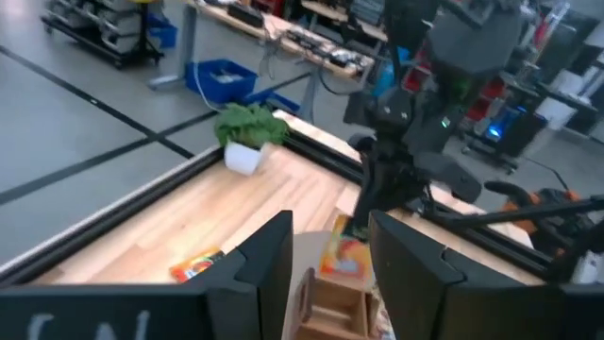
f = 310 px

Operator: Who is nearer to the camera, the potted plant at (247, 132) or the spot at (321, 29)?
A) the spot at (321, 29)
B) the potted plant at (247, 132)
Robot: B
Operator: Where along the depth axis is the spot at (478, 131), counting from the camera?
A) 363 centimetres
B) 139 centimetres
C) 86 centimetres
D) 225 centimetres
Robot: A
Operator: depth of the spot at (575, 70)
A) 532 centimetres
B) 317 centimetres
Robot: B
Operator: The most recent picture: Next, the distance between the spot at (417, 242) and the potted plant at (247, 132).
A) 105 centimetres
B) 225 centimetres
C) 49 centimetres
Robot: C
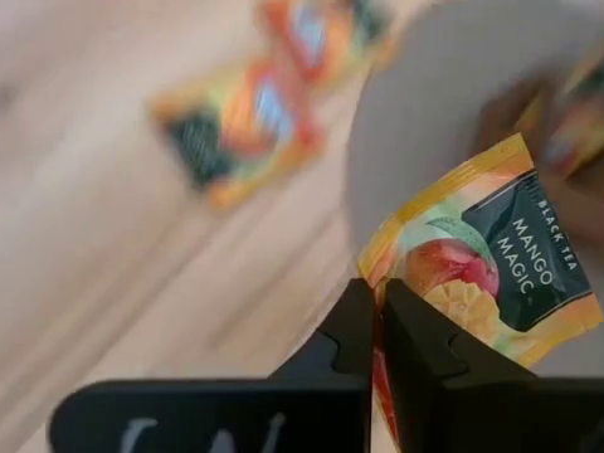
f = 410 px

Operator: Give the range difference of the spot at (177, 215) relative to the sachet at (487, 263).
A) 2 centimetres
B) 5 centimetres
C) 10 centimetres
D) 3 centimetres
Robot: C
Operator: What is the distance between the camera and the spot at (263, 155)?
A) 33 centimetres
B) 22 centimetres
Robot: B
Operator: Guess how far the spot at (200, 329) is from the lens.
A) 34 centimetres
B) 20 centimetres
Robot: B
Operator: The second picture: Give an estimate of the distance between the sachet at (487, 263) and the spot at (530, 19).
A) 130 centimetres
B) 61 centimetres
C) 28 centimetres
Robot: C
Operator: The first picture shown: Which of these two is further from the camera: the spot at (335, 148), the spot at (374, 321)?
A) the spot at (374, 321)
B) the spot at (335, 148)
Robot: B
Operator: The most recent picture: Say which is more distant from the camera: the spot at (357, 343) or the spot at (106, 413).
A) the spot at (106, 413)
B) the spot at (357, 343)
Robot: B
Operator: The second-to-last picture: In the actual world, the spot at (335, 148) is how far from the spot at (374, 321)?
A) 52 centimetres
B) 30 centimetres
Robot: A
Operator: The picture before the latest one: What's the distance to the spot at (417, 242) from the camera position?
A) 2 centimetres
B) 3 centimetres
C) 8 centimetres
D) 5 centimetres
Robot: C
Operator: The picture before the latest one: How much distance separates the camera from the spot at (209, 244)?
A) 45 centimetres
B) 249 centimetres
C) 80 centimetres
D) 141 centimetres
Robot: A
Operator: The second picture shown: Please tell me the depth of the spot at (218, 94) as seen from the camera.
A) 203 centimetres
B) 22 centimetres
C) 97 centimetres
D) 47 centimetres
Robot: B
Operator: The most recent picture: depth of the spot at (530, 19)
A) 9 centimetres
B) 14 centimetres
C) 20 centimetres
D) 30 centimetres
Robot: D
